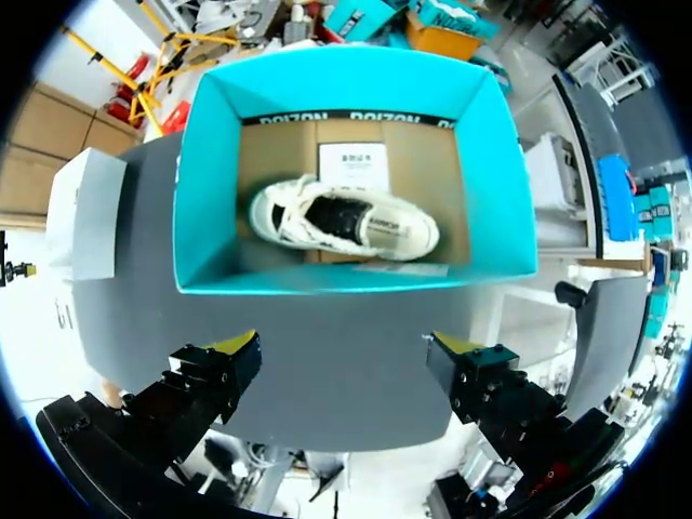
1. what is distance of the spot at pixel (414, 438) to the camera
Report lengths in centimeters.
35.6 cm
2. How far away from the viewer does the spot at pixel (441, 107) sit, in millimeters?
292 mm
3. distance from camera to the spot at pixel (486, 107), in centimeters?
23.1 cm
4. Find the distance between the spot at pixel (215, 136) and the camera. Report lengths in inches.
10.0 in
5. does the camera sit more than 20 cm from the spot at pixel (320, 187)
yes
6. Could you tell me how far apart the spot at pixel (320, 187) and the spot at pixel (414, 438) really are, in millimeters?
508 mm
